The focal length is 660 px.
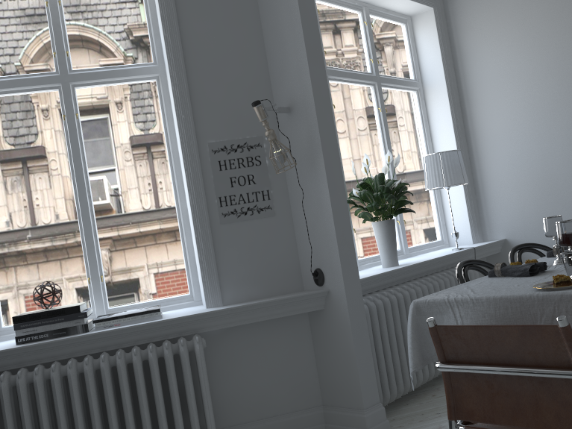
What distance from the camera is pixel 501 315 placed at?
2.20 metres

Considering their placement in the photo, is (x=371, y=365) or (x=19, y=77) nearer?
(x=371, y=365)

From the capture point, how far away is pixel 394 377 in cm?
393

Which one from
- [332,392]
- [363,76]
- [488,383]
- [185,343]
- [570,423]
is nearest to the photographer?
[570,423]

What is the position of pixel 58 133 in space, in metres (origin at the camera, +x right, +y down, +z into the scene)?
(-1.31, -0.47, 3.89)

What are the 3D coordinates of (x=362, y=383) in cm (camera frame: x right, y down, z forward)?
(40, 90, 350)

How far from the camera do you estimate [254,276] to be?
3.69 metres

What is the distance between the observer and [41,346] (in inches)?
131

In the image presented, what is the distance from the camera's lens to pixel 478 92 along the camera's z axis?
559cm

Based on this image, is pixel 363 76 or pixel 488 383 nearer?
pixel 488 383

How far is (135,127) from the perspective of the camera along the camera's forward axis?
3970mm

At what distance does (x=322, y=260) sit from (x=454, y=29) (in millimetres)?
3034

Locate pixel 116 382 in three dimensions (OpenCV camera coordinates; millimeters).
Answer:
(-888, 882, 3524)

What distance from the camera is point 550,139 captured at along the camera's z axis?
5.35m

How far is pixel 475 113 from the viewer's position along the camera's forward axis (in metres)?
5.61

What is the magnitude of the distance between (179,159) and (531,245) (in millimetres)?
2085

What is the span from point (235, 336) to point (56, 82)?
1778 mm

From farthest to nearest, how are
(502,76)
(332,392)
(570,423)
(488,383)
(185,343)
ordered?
(502,76) > (332,392) > (185,343) > (488,383) > (570,423)

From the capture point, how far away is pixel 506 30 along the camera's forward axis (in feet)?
17.9

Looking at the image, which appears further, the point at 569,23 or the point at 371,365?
the point at 569,23

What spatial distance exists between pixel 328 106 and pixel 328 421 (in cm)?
174

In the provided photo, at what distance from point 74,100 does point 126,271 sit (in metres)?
1.04

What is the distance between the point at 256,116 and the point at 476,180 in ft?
8.59
